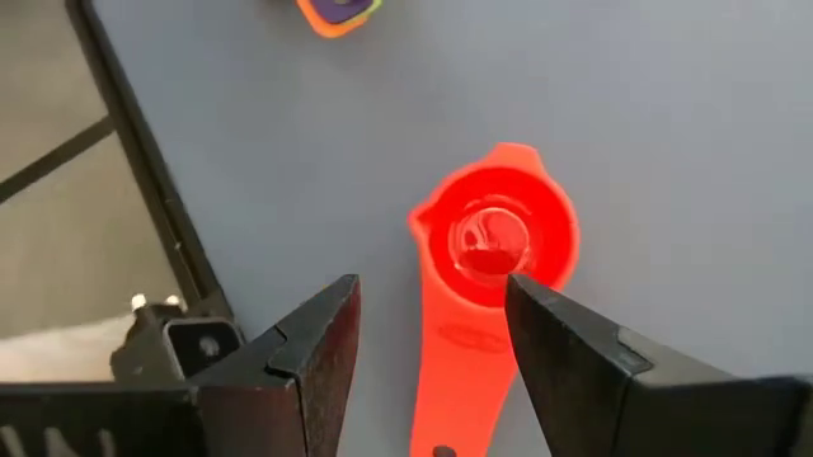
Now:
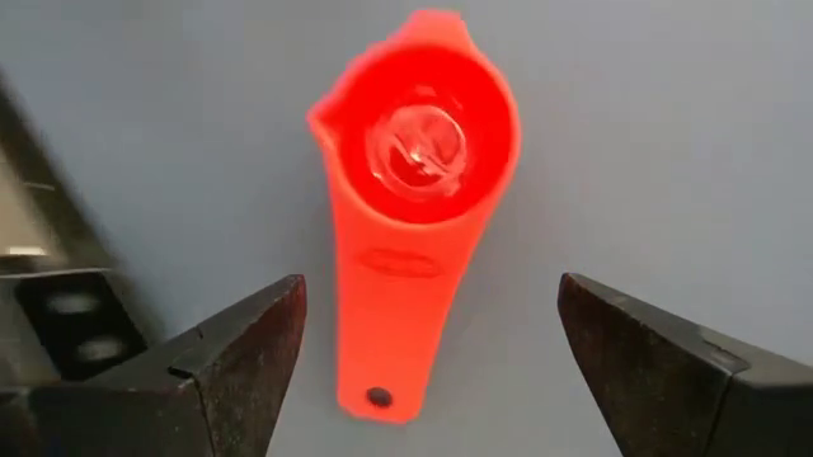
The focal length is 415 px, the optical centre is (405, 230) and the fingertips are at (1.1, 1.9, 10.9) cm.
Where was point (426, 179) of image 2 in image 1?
[501, 270]
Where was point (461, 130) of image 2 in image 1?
[533, 232]
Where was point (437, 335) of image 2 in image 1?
[501, 406]
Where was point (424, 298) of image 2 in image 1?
[491, 371]
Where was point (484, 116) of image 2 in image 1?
[549, 223]
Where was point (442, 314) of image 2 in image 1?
[505, 387]
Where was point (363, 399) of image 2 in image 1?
[431, 454]
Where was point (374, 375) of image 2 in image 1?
[442, 434]
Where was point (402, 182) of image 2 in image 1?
[476, 272]
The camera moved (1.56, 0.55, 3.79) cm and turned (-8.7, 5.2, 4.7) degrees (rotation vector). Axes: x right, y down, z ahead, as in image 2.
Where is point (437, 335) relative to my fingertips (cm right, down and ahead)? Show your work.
In image 1: (501, 406)
Lens distortion: small
Corrected for the turn = (501, 406) rotated by (8.7, -5.2, -4.7) degrees = (469, 327)
Disparity in x = 469 - 437 = 32 px
Pixels from centre = 469 - 405 = 64 px
Depth = (focal length * move right - pixels from centre * move ahead) / disparity = (415 * 1.56 - 64 * 3.79) / 32 = (647.4 - 242.56) / 32 = 404.84 / 32 = 12.7 cm
Right of the camera = (x - centre x) * depth / focal length = (437 - 405) * 12.7 / 415 = 1.0 cm
Down from the camera = (y - centre y) * depth / focal length = (335 - 230) * 12.7 / 415 = 3.2 cm
From the fingertips = (right, down, depth) - fingertips = (1.0, 3.2, 12.7) - (1.1, 1.9, 10.9) = (-0.1, 1.3, 1.8) cm
Would closing now pinch that exact spot? no
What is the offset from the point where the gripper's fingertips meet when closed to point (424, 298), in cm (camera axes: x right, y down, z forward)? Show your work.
In image 1: (491, 371)
Lens distortion: small
Corrected for the turn = (491, 371) rotated by (8.7, -5.2, -4.7) degrees = (458, 297)
Disparity in x = 458 - 424 = 34 px
Pixels from centre = 458 - 405 = 53 px
Depth = (focal length * move right - pixels from centre * move ahead) / disparity = (415 * 1.56 - 53 * 3.79) / 34 = (647.4 - 200.87) / 34 = 446.53 / 34 = 13.1 cm
Right of the camera = (x - centre x) * depth / focal length = (424 - 405) * 13.1 / 415 = 0.6 cm
Down from the camera = (y - centre y) * depth / focal length = (298 - 230) * 13.1 / 415 = 2.1 cm
From the fingertips = (right, down, depth) - fingertips = (0.6, 2.1, 13.1) - (1.1, 1.9, 10.9) = (-0.5, 0.2, 2.2) cm
Would closing now pinch that exact spot? no
